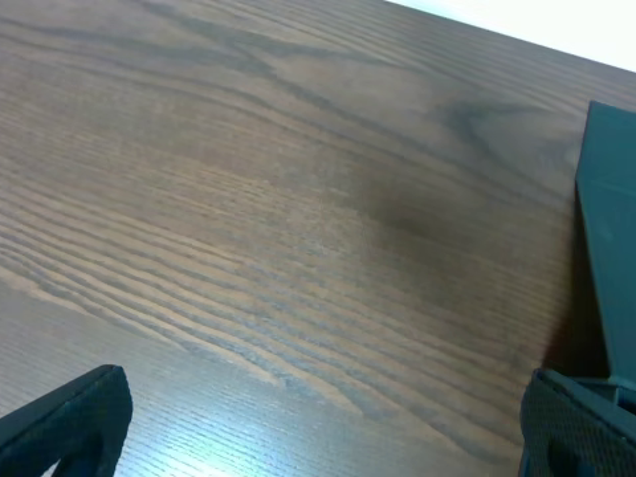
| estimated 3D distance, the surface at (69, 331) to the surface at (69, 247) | 66 mm |
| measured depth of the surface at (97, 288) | 328 mm |
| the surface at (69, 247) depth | 337 mm |
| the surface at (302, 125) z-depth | 365 mm |
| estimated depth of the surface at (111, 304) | 325 mm |
